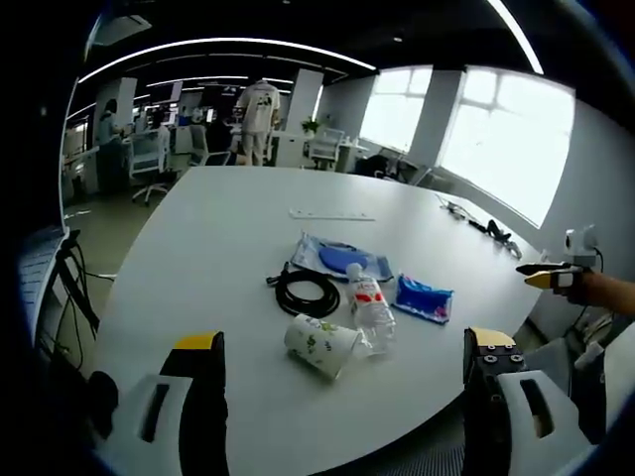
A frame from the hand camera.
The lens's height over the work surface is 27.8cm.
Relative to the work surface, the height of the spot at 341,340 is 6.3cm.
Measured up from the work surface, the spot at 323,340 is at 5.8cm.
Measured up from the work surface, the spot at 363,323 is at 2.9cm.
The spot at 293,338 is 4.1cm above the work surface.
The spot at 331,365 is 4.5cm above the work surface.
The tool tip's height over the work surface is 17.1cm.
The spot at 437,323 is 0.0cm above the work surface.
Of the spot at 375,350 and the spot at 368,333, the spot at 375,350 is lower.
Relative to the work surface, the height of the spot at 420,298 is 1.7cm.
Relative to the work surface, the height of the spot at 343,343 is 6.3cm.
